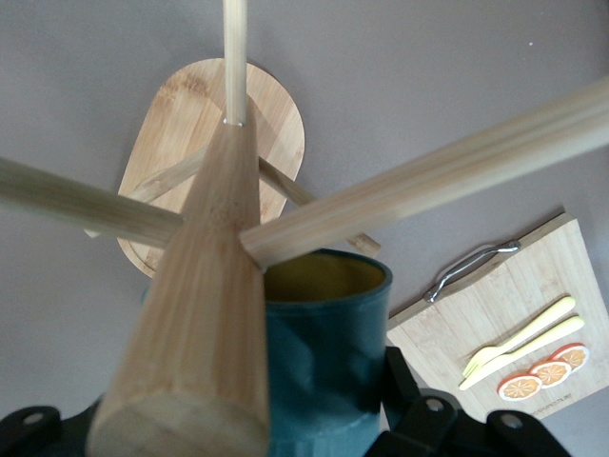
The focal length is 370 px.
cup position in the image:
324,361
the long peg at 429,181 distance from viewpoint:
2.4 inches
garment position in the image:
not visible
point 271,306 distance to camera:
3.8 inches
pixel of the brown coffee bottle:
can't see any brown coffee bottle
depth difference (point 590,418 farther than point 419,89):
11.1 inches
